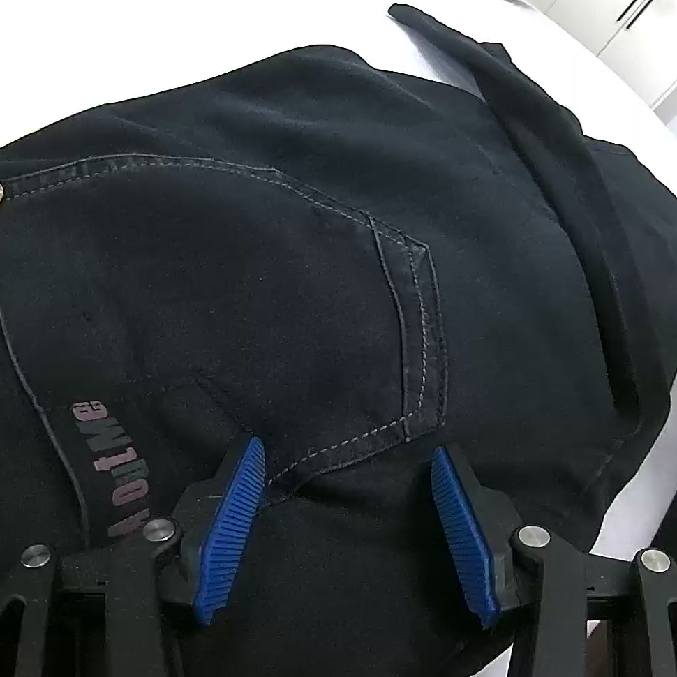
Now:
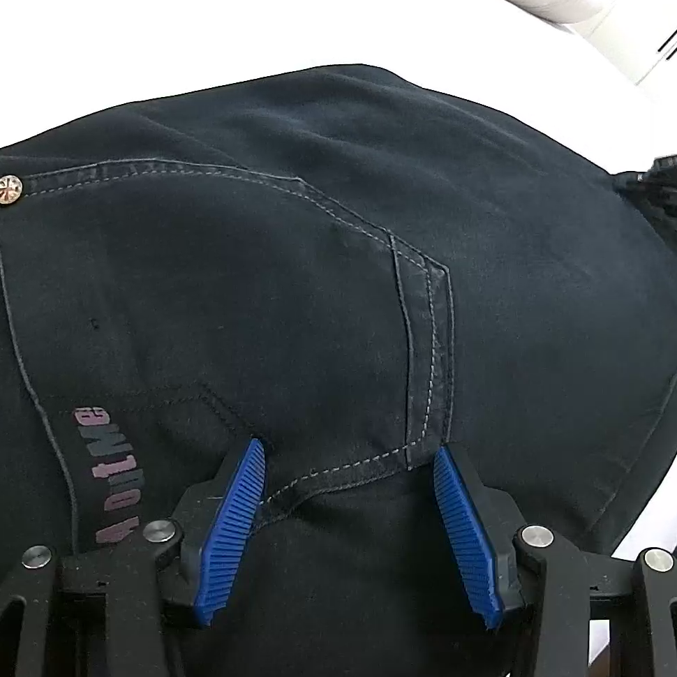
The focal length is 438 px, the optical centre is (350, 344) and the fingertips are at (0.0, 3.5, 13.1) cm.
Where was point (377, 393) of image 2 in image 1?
[372, 365]
